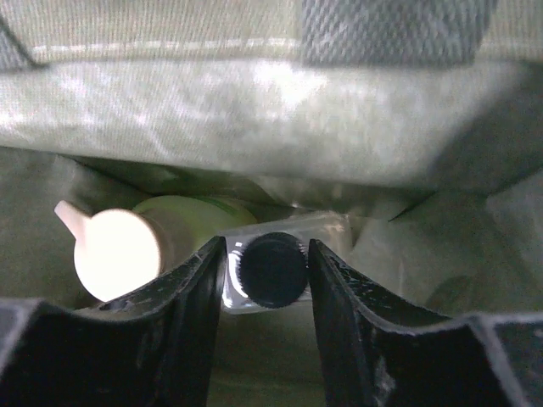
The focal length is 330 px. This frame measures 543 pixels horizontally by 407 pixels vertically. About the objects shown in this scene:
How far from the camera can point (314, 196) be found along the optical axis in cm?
26.3

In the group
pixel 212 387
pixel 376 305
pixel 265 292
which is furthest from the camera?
pixel 212 387

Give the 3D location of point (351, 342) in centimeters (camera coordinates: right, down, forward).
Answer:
(1.8, 3.1, 7.5)

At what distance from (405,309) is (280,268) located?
60mm

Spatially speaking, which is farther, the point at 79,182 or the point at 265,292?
the point at 79,182

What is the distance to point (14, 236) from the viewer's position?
170mm

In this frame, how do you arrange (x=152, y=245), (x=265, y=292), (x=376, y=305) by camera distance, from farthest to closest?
(x=152, y=245) > (x=265, y=292) > (x=376, y=305)

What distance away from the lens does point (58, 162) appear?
0.188 m

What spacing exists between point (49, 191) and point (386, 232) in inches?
10.25

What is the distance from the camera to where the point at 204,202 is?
0.791 feet

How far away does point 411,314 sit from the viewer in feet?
0.232

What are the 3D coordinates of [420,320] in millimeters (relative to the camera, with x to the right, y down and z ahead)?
(30, 23, 66)

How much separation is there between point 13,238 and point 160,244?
0.262 feet

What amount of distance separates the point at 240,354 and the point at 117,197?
7.60 inches

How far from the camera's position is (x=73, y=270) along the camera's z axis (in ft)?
0.712

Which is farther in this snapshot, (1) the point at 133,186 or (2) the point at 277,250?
(1) the point at 133,186

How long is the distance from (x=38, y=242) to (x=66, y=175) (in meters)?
0.042

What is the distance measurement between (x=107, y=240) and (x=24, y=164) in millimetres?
60

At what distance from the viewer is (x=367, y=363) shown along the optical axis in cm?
6.3

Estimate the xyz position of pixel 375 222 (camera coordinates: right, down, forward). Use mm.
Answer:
(96, 15, 305)

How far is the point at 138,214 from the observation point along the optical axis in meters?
0.161

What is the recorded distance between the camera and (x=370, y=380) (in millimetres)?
62

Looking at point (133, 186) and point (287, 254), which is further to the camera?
point (133, 186)
